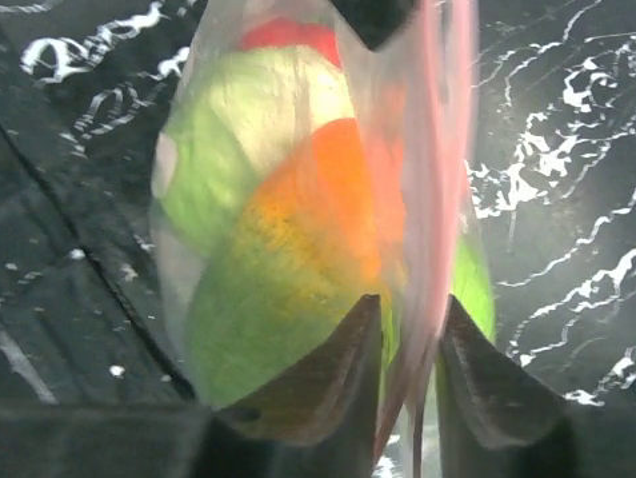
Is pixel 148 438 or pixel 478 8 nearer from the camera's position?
pixel 148 438

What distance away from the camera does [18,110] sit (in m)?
0.394

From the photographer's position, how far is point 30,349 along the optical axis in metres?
0.389

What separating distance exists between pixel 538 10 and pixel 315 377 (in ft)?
1.335

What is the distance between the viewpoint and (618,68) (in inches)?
16.22

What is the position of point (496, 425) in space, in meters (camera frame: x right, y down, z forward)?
(0.022, 0.023, 0.068)

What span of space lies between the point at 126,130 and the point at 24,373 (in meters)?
0.162

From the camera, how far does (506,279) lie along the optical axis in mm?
405

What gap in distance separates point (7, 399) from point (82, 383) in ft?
0.137

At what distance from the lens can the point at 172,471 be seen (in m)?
0.033

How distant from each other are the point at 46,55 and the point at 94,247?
0.409 feet

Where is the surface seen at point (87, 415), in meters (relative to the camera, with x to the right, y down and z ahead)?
(-0.013, 0.010, 0.036)

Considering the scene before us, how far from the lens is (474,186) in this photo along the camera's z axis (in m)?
0.405

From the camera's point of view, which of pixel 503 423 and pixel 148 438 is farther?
pixel 503 423

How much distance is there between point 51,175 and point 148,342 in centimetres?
12.2

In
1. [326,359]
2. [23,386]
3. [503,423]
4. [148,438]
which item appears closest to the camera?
[148,438]

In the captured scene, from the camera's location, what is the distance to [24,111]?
395 mm

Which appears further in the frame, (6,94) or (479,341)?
(6,94)

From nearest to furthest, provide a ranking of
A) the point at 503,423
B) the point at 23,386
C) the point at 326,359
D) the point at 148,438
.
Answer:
the point at 148,438 < the point at 503,423 < the point at 326,359 < the point at 23,386

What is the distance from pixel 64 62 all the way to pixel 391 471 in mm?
344

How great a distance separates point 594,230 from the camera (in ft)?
1.341

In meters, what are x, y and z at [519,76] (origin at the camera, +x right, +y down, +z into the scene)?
(0.149, -0.120, 0.408)

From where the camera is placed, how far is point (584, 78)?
410 millimetres
